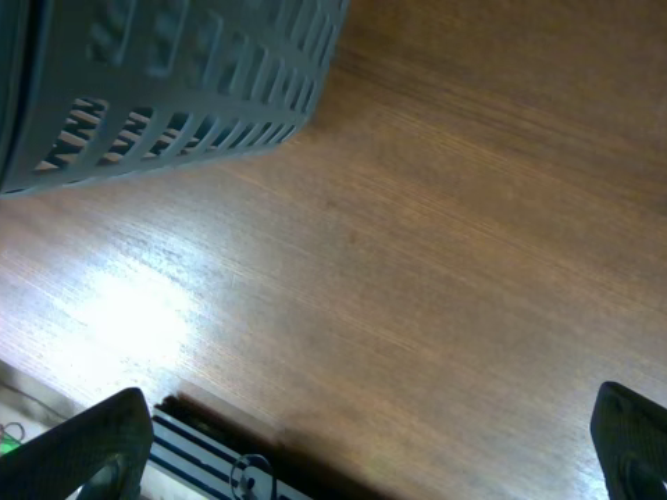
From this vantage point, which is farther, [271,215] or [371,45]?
[271,215]

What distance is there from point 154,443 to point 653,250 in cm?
44.0

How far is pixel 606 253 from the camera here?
301 millimetres

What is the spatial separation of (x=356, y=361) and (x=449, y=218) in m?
0.140

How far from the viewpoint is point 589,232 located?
303 millimetres

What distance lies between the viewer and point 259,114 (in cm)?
23.4

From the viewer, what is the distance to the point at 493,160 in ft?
1.036

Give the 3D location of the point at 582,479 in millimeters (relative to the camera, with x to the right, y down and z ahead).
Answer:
(193, 179, 330)

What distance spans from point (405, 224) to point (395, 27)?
0.144 metres

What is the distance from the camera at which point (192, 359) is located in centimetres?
42.0

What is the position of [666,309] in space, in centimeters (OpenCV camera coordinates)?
(23.4, 4.2, 29.4)

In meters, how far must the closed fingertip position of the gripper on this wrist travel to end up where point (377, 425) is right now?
0.304

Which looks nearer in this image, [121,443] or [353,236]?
[121,443]

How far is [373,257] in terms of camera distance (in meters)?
0.354

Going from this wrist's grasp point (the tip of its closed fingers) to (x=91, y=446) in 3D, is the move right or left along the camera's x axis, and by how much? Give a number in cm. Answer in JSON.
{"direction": "left", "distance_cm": 4.9}

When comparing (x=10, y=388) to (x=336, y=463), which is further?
(x=10, y=388)

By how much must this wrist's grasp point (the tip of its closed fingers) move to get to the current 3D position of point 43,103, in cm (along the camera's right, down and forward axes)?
(-7.6, -6.9, 1.8)

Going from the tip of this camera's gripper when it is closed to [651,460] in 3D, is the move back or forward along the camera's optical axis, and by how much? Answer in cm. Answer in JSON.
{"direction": "back", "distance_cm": 2.3}

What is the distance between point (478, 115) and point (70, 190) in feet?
1.186

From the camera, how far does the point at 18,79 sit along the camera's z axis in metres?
0.103

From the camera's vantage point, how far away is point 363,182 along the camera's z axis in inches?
13.68

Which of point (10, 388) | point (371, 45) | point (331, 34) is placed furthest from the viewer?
point (10, 388)

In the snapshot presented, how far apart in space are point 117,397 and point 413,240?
27.6cm

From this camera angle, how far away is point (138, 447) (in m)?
0.094

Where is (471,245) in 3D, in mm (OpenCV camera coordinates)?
(104, -4, 330)

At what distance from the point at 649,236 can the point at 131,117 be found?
31.8cm

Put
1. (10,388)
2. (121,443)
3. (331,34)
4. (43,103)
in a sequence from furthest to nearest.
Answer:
(10,388) → (331,34) → (43,103) → (121,443)
